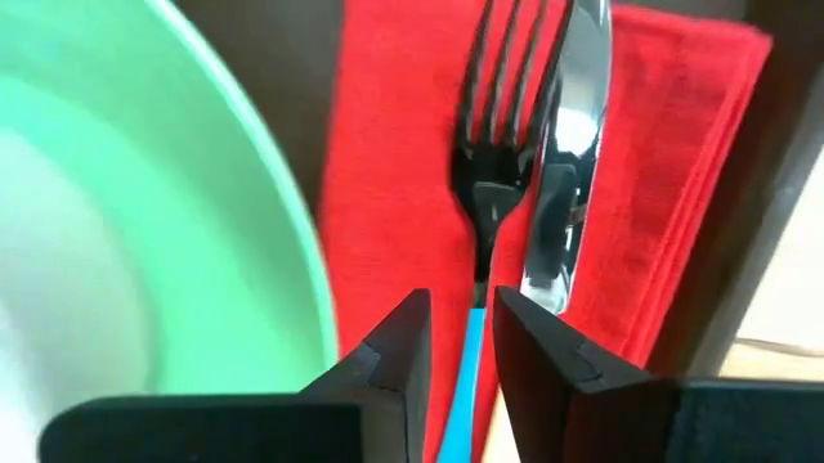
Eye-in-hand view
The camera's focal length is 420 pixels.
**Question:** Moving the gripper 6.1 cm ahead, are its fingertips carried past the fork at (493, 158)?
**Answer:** Yes.

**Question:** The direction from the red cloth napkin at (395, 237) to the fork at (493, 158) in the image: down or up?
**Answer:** Up.

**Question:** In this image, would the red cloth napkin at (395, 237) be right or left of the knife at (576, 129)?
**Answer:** Left.

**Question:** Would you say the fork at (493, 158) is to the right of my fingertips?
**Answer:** Yes.

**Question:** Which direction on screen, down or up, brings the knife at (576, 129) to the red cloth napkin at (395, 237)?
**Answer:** Down.

